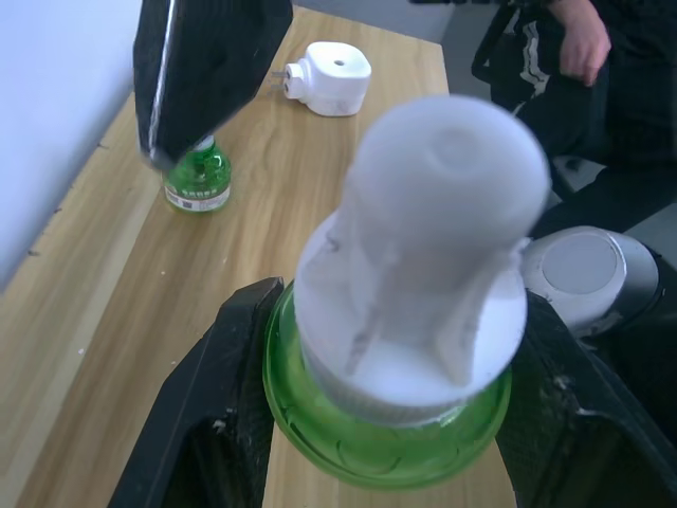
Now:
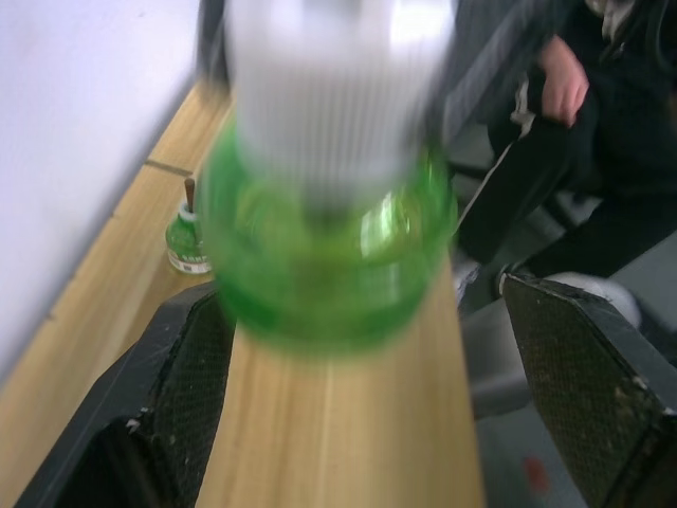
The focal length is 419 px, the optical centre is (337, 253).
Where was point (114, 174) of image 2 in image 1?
[100, 95]
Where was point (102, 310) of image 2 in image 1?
[91, 249]
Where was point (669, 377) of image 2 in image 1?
on the gripper
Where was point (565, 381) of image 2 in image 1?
on the gripper
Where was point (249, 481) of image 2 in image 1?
hidden
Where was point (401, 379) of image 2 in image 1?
hidden
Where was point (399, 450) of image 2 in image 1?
hidden
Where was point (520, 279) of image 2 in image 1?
on the gripper
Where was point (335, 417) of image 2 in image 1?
hidden
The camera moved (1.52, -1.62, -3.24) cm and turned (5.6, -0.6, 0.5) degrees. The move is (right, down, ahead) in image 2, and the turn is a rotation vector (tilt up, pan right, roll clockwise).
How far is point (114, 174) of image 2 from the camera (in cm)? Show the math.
Same point in image 1: (100, 95)
Lens distortion: small
Corrected for the turn = (100, 95) rotated by (-5.6, 0.6, -0.5) degrees = (112, 143)
Disparity in y = 143 - 174 = -31 px
Pixels from centre = 143 - 253 = -110 px
Depth = (focal length * move down - pixels from centre * move ahead) / disparity = (419 * (-1.62) - (-110) * (-3.24)) / (-31) = (-678.78 - 356.4) / (-31) = -1035.18 / (-31) = 33.4 cm
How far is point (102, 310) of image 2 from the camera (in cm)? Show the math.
Same point in image 1: (91, 249)
Lens distortion: small
Corrected for the turn = (91, 249) rotated by (-5.6, 0.6, -0.5) degrees = (96, 292)
Disparity in y = 292 - 310 = -18 px
Pixels from centre = 292 - 253 = 39 px
Depth = (focal length * move down - pixels from centre * move ahead) / disparity = (419 * (-1.62) - 39 * (-3.24)) / (-18) = (-678.78 - (-126.36)) / (-18) = -552.42 / (-18) = 30.7 cm
